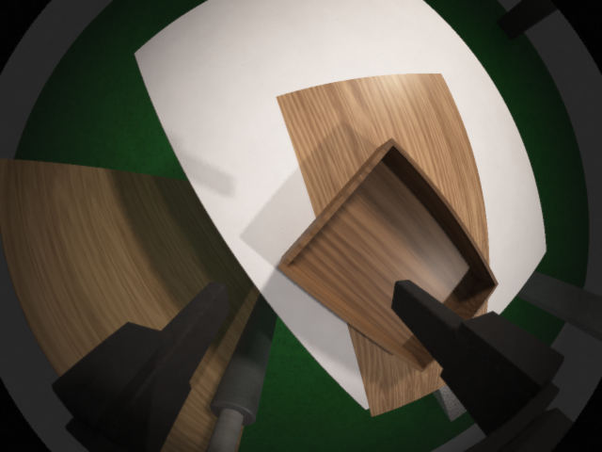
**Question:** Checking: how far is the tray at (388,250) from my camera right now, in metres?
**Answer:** Its depth is about 0.240 m.

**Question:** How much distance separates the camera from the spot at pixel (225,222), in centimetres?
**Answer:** Roughly 24.1 cm.

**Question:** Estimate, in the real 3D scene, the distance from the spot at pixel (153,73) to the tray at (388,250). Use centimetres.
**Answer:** My estimate is 44.4 cm.

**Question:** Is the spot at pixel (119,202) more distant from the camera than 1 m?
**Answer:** nope

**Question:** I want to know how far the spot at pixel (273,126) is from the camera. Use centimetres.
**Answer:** Around 22.8 cm.

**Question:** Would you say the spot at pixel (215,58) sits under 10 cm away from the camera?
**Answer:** nope

